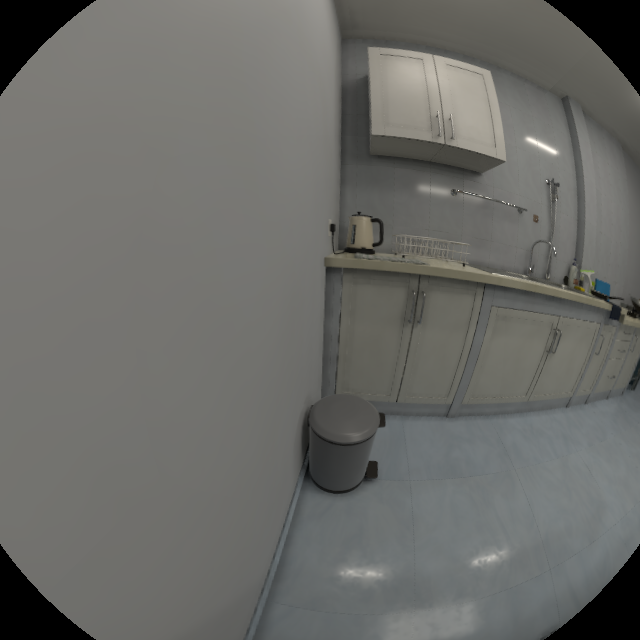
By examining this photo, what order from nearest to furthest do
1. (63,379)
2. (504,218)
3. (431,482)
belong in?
(63,379), (431,482), (504,218)

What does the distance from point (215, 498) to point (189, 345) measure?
214mm

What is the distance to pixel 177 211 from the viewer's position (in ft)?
0.523

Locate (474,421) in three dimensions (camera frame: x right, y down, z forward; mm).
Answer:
(930, 611, 1114)

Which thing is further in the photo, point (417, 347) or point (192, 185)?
point (417, 347)

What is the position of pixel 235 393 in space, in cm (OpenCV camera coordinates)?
(-11.6, 10.1, 29.8)

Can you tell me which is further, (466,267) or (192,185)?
(466,267)

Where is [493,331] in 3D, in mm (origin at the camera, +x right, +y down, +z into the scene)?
(883, 59, 972)

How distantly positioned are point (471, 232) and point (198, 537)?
1832 millimetres

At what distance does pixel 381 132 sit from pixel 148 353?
1343 millimetres

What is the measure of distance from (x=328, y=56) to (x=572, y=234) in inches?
85.50

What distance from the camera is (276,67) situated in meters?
0.240

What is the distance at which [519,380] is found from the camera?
102.4cm

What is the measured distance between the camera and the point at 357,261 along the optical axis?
3.075 feet

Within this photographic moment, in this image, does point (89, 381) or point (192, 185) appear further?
point (192, 185)

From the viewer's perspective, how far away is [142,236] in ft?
0.423

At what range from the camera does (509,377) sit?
103.2cm

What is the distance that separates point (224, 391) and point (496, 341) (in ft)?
4.142

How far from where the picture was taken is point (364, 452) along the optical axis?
0.708 meters

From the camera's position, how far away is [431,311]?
100.5cm

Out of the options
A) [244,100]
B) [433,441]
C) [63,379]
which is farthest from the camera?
[433,441]

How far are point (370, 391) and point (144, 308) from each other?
1202 mm

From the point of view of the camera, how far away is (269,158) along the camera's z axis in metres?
0.315
